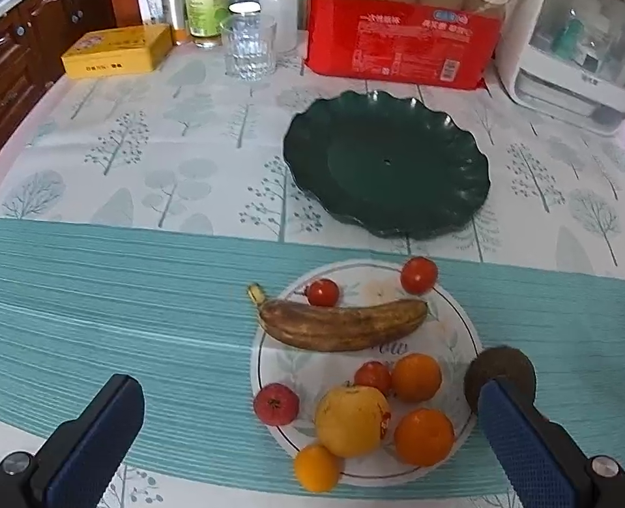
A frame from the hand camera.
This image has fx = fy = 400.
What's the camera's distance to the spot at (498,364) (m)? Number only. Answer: 0.275
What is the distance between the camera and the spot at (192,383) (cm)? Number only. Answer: 30.7
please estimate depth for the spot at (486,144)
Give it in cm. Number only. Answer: 50.7
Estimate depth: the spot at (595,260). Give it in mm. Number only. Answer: 405
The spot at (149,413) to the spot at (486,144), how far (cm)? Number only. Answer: 51.7
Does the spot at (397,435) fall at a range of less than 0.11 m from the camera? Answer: No.
